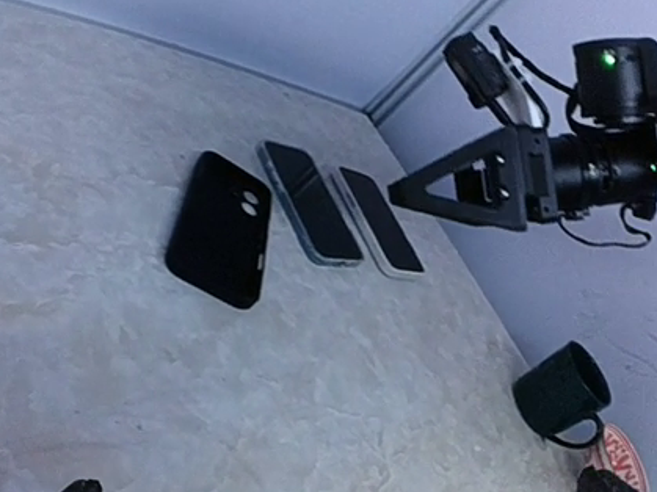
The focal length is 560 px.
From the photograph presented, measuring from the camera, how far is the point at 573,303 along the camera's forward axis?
727mm

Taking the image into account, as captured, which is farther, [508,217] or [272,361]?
[272,361]

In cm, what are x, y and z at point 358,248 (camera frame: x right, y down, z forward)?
(3.0, 0.2, 55.6)

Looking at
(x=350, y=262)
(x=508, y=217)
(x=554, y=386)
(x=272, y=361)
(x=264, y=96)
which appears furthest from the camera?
(x=264, y=96)

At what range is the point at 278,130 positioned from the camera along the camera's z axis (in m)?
0.621

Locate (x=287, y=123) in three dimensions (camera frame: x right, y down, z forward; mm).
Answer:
(-49, -147, 653)

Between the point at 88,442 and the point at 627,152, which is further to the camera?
the point at 627,152

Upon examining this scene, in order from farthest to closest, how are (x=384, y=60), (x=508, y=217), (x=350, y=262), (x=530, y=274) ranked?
(x=384, y=60) > (x=530, y=274) > (x=350, y=262) > (x=508, y=217)

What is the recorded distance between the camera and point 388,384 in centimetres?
46.0

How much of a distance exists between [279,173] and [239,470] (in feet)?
1.022

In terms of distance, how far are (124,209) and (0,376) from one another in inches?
6.60

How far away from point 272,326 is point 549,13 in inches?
25.86

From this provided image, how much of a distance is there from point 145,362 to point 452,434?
29.2cm

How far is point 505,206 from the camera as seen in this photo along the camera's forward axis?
0.351m

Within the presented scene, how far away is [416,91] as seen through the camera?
0.901m

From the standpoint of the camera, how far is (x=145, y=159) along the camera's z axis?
43.0 centimetres

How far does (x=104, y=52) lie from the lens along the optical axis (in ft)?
1.588

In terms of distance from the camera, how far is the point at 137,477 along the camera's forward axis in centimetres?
26.2

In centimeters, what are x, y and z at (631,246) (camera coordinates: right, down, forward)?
(41.0, 0.2, 67.6)

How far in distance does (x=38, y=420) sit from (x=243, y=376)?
146mm

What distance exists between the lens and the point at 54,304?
11.52 inches

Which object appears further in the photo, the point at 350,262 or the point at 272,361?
the point at 350,262

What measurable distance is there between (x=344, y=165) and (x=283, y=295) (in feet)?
0.931
